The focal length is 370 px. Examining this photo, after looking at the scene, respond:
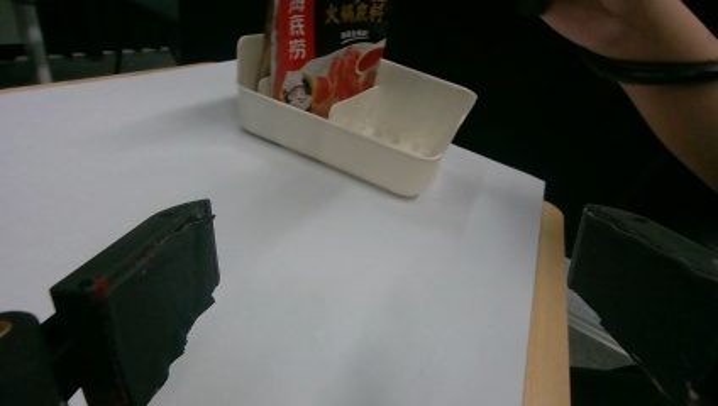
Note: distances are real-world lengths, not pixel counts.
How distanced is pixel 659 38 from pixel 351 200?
0.272m

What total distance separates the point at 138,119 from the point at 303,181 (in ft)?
0.599

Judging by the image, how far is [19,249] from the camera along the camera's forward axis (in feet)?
0.691

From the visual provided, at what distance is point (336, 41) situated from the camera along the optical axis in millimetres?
361

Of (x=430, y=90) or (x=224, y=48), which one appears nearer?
(x=430, y=90)

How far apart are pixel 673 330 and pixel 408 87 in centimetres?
40.4

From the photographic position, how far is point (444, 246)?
0.319 meters

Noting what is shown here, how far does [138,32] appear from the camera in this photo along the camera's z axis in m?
2.146

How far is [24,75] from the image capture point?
162.7 cm

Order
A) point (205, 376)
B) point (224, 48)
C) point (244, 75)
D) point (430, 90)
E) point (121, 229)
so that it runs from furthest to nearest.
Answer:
point (224, 48) > point (430, 90) > point (244, 75) > point (121, 229) > point (205, 376)

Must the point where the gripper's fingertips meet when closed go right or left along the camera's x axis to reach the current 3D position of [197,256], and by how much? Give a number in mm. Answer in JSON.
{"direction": "left", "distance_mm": 46}

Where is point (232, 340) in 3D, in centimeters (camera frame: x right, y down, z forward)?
(-6.7, 7.5, 19.7)

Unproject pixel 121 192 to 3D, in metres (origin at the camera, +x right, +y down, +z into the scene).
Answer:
(-0.177, -0.008, 0.273)

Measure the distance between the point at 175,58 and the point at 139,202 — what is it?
7.703 feet

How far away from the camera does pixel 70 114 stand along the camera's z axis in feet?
1.127

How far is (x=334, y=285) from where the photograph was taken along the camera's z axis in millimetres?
249

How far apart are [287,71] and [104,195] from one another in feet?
0.616

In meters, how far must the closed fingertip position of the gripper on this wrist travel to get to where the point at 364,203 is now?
0.228

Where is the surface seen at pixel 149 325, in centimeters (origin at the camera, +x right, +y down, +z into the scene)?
(-3.7, 2.2, 6.5)

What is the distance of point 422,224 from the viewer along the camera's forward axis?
338mm

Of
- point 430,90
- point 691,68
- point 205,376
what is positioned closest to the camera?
point 205,376

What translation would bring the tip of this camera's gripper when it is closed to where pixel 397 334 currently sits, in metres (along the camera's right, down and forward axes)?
(0.014, 0.076, 0.116)

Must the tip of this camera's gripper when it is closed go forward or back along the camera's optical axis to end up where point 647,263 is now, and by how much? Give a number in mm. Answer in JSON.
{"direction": "back", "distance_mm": 42}

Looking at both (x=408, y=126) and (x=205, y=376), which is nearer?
(x=205, y=376)

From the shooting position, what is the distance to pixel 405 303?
251 millimetres

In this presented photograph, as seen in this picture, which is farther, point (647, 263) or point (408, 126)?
point (408, 126)

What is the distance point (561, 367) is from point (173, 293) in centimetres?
28.0
